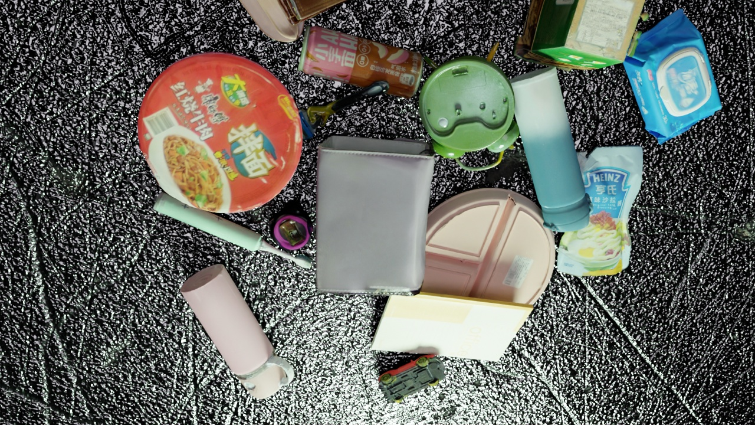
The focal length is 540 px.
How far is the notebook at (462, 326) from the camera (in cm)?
79.5
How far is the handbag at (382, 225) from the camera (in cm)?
70.6
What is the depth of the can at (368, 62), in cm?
66.6
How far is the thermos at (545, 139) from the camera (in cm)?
71.9
